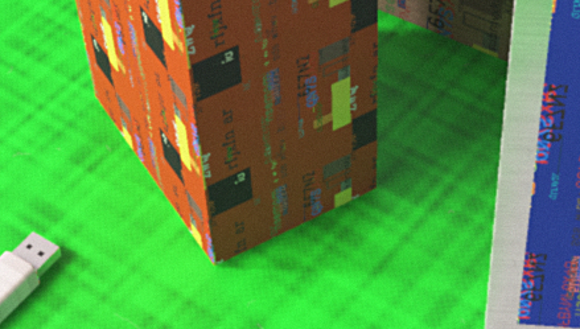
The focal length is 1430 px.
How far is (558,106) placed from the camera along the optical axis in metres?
0.375

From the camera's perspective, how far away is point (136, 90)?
1.522 ft

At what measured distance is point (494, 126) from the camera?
19.92 inches

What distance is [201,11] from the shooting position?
15.30 inches

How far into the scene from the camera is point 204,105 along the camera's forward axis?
41.4cm

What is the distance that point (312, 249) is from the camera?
1.551 ft

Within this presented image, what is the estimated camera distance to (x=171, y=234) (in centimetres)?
47.9
